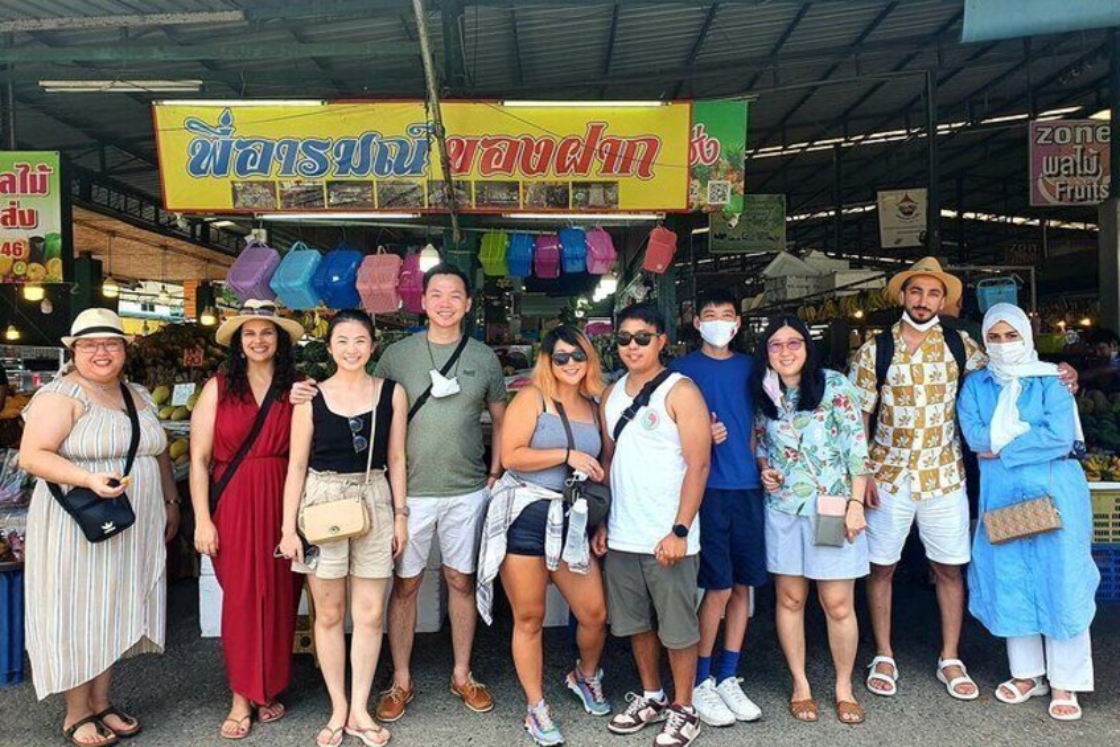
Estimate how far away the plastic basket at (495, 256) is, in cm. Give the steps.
Edges: (493, 230), (492, 276)
True size ≈ 33.6 cm
Size in pixels = √((493 − 492)² + (276 − 230)²) = 46 px
Focal length ≈ 750 px
Distance from the camera = focal length × true size / size in pixels = 750 × 33.6 / 46 = 547.8 cm
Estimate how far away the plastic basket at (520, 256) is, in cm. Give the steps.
Edges: (522, 233), (518, 278)
True size ≈ 33.4 cm
Size in pixels = √((522 − 518)² + (278 − 233)²) = 45 px
Distance from the camera = focal length × true size / size in pixels = 750 × 33.4 / 45 = 556.7 cm
